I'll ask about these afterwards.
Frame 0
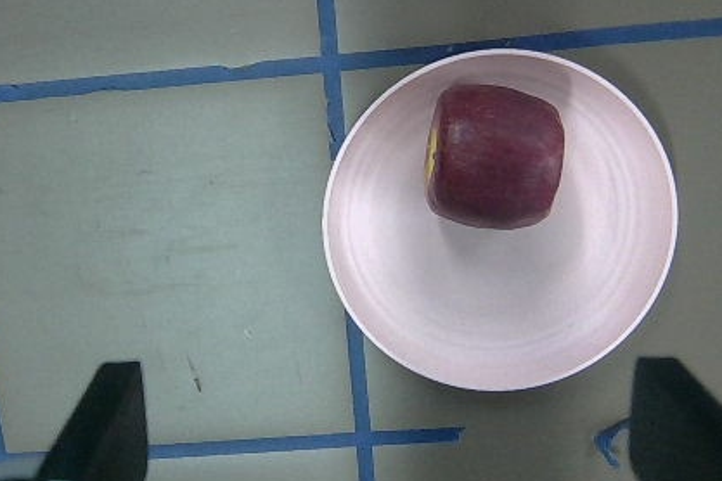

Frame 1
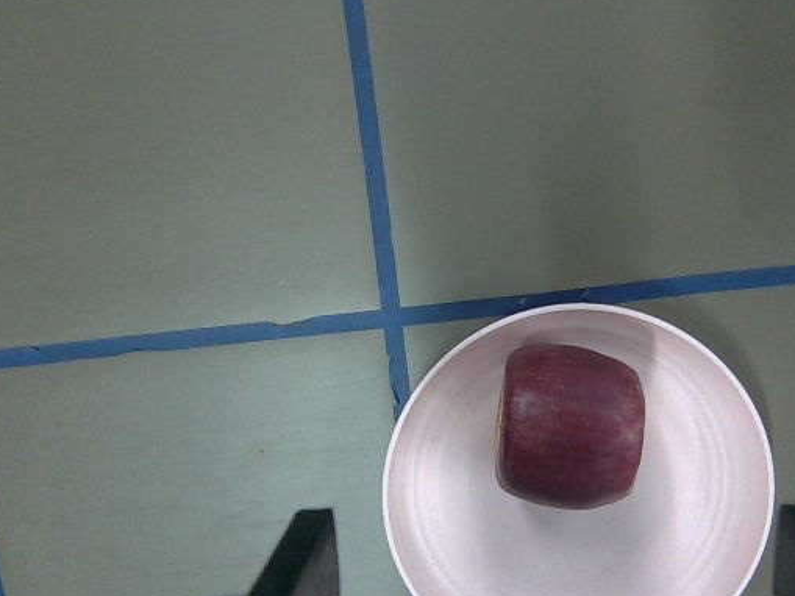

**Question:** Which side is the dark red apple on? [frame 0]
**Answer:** right

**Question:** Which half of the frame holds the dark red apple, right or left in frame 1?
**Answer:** right

